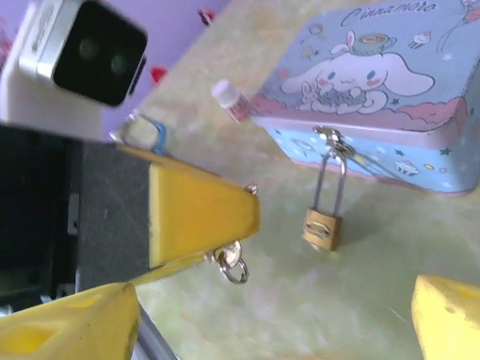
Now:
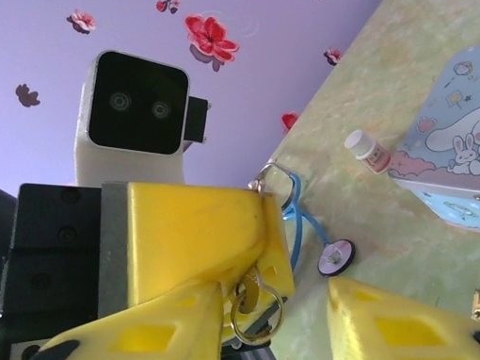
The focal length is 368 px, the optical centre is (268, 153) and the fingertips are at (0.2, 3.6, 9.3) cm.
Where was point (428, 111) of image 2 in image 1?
[285, 62]
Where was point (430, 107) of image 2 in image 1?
[287, 59]
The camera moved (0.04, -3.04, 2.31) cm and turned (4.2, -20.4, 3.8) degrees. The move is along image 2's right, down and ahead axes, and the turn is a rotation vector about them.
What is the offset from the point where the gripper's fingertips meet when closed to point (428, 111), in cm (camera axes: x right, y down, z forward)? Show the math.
Match in image 1: (285, 62)
Lens distortion: small
With the camera's turn undone = (285, 62) rotated by (-4.2, 20.4, -3.8) degrees = (417, 79)
Shift in y = 79 − 111 = -32 px
Pixels from centre = 79 − 153 = -74 px
Depth = (focal length × move down − pixels from centre × move ahead) ÷ shift = (368 × (-3.04) − (-74) × 2.31) ÷ (-32) = (-1118.72 − (-170.94)) ÷ (-32) = -947.78 ÷ (-32) = 29.6 cm
Right of the camera ≈ 13.1 cm
Down from the camera ≈ -3.4 cm
From the fingertips = (right, down, depth) − fingertips = (13.1, -3.4, 29.6) − (0.2, 3.6, 9.3) = (12.9, -7.0, 20.3) cm
Between the fingers? no
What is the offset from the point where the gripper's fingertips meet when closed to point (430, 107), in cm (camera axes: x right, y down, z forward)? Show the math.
Match in image 1: (287, 59)
Lens distortion: small
With the camera's turn undone = (287, 59) rotated by (-4.2, 20.4, -3.8) degrees = (419, 75)
Shift in y = 75 − 107 = -32 px
Pixels from centre = 75 − 153 = -78 px
Depth = (focal length × move down − pixels from centre × move ahead) ÷ shift = (368 × (-3.04) − (-78) × 2.31) ÷ (-32) = (-1118.72 − (-180.18)) ÷ (-32) = -938.54 ÷ (-32) = 29.3 cm
Right of the camera ≈ 13.1 cm
Down from the camera ≈ -3.7 cm
From the fingertips = (right, down, depth) − fingertips = (13.1, -3.7, 29.3) − (0.2, 3.6, 9.3) = (12.9, -7.3, 20.0) cm
Between the fingers? no
